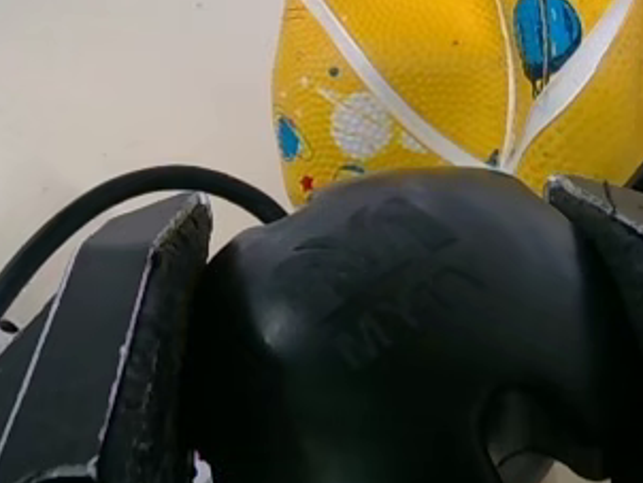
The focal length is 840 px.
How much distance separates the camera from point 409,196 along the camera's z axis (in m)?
0.084

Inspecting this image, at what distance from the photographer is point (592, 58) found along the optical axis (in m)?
0.169

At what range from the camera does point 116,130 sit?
0.371 metres

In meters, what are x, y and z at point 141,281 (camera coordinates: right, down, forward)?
(-0.016, 0.003, 0.074)

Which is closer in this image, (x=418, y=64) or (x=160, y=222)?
(x=160, y=222)

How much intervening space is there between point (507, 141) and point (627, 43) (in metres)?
0.033

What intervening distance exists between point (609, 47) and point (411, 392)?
0.401 ft

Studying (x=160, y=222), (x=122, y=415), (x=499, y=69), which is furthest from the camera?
(x=499, y=69)

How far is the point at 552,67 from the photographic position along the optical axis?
0.172m

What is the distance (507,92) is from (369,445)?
13.1cm

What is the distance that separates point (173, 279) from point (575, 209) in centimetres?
4.3

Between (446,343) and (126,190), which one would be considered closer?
(446,343)

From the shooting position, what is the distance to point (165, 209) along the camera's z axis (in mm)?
88

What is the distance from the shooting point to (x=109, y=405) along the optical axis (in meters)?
0.062

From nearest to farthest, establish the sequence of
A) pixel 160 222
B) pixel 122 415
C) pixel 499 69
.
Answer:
1. pixel 122 415
2. pixel 160 222
3. pixel 499 69

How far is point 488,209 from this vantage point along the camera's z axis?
0.270 feet

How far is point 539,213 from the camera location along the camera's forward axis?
0.084m

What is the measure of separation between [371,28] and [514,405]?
0.502 ft

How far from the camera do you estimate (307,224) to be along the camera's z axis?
0.085 metres

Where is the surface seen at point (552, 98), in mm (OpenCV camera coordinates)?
(48, -30, 173)

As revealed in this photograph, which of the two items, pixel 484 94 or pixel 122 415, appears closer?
pixel 122 415

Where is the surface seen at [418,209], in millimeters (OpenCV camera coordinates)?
(9, -3, 82)
